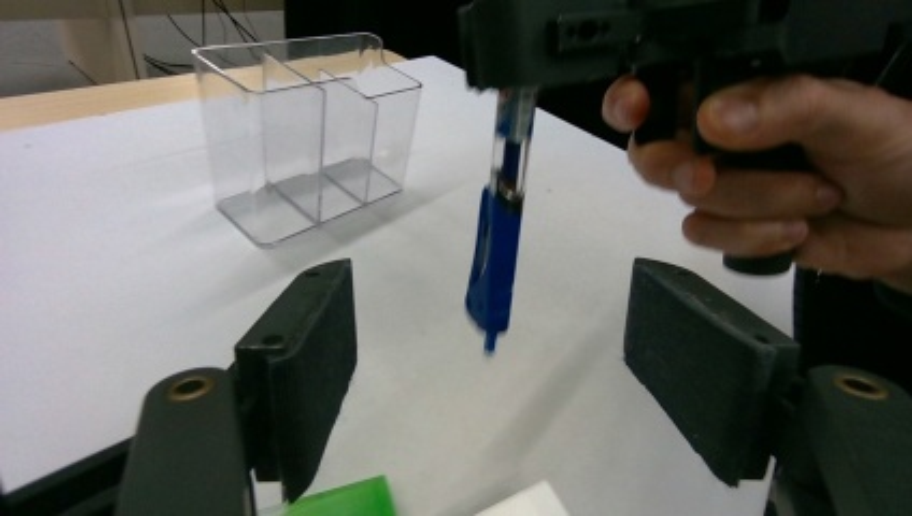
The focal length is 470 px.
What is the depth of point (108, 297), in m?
0.240
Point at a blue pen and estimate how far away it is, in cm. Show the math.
Location: (489, 295)
Opposite edges: (484, 331), (514, 90)
Span in the image = sqrt((514 - 484)**2 + (331 - 90)**2) = 243 px
Real span ~ 7.4 cm
Depth = focal length * real span / span in the image = 470 * 7.4 / 243 = 14.3 cm
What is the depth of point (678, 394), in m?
0.079
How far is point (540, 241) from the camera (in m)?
0.360
